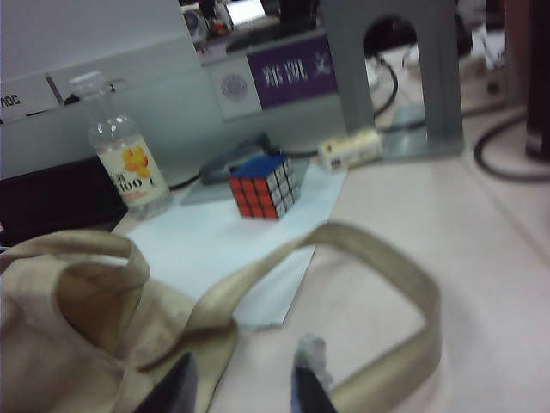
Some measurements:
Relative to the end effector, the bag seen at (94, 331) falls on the left.
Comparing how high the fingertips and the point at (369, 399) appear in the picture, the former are higher.
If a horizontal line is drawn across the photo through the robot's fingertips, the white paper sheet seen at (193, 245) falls above it.
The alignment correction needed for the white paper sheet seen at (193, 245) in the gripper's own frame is 100 millimetres to the left and 201 millimetres down.
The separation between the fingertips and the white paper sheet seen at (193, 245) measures 380 millimetres.
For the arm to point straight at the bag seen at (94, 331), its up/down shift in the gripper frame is 165 millimetres down.
